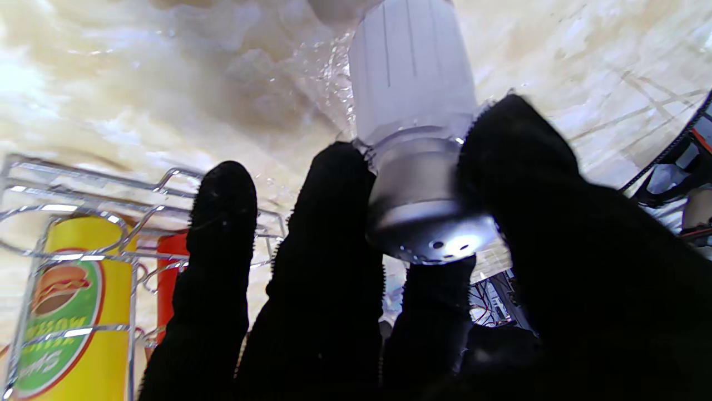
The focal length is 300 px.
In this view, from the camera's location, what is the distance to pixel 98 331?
0.157m

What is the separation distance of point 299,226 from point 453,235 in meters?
0.045

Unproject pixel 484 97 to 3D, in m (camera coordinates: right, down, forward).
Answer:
(0.096, -0.068, 0.204)

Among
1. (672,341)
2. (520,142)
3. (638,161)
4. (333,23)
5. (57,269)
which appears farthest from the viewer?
(638,161)

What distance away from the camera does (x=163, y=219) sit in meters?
0.211

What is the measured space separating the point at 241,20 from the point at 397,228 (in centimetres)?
10.4

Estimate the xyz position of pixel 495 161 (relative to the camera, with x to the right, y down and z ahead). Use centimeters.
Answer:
(3.5, -0.9, 7.0)

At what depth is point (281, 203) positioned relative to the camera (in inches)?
9.42

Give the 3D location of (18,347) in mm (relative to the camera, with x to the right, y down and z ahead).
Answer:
(-159, 73, 145)

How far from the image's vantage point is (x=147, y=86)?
0.437 ft

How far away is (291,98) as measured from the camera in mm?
160

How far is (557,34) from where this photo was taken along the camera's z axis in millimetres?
176

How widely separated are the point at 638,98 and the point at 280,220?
0.335 m

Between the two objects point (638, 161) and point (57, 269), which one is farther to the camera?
point (638, 161)

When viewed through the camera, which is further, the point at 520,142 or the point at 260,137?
the point at 260,137

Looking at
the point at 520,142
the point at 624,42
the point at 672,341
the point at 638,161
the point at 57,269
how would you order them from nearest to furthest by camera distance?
the point at 672,341 < the point at 520,142 < the point at 57,269 < the point at 624,42 < the point at 638,161

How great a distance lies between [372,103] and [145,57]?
9.5 centimetres

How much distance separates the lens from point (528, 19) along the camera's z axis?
6.36 inches

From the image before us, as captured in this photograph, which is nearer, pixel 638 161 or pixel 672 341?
pixel 672 341

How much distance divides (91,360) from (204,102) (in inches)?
5.54

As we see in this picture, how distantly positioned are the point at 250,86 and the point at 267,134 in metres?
0.034

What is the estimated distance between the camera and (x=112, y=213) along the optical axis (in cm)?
18.9

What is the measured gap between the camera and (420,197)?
84 mm
